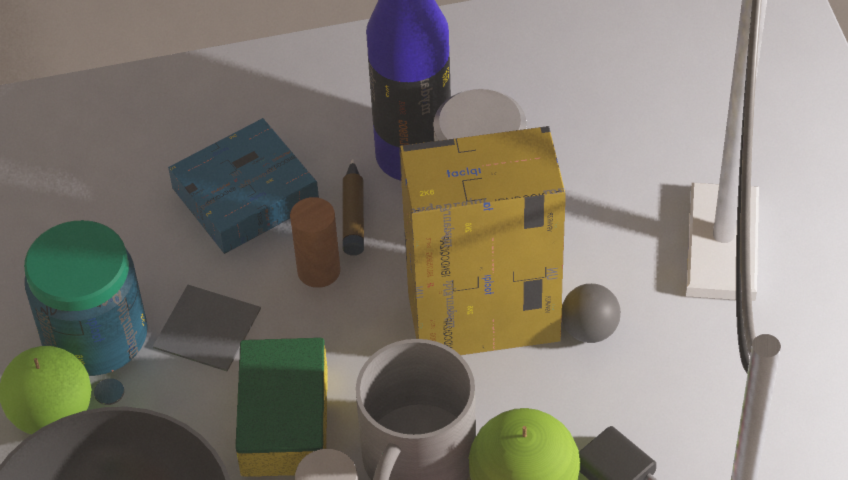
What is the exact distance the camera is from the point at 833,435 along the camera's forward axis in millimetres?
1498

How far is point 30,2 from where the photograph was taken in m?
3.050

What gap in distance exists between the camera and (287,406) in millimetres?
1482

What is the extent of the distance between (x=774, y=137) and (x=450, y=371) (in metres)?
0.361

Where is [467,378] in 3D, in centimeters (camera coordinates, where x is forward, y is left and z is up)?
(144.9, -2.9, -9.3)

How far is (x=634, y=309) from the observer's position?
1.569m

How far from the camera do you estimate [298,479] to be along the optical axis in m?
1.444

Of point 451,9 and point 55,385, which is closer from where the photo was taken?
point 55,385

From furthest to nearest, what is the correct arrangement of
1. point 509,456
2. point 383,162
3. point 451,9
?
1. point 451,9
2. point 383,162
3. point 509,456

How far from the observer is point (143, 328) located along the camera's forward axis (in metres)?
1.550

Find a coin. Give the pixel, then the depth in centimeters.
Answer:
(109, 391), 153.7 centimeters

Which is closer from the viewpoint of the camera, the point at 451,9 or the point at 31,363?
the point at 31,363

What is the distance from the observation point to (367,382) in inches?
57.49

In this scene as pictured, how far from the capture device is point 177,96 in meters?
1.710

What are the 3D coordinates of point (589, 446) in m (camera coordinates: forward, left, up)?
(1.477, -0.114, -0.142)

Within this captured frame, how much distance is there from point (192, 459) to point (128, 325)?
0.121 metres

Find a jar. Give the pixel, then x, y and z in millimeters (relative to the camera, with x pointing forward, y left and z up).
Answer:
(86, 295), at (1475, 232, -38)

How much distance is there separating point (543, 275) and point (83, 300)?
317mm

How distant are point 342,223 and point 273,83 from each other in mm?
155
